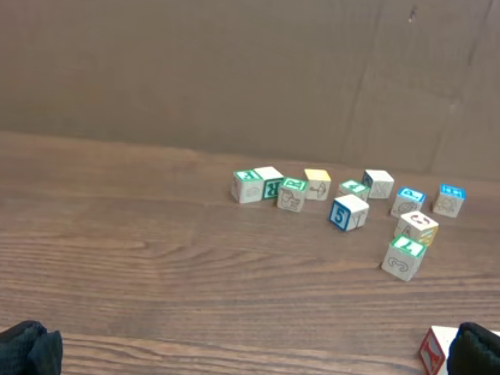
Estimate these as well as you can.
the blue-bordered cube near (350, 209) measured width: 4.0 cm
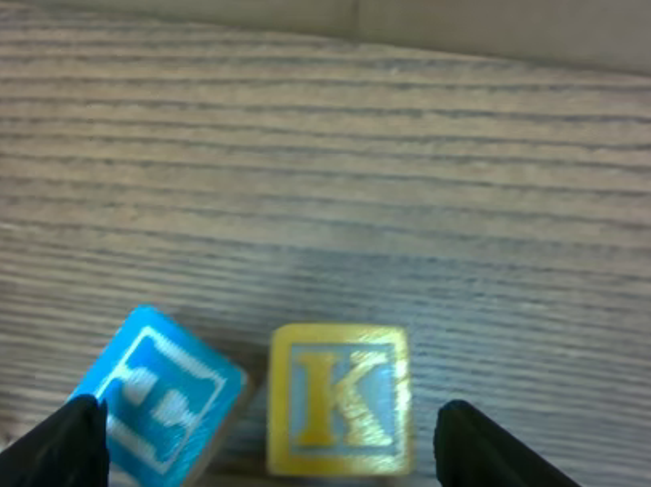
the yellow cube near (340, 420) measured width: 3.0 cm
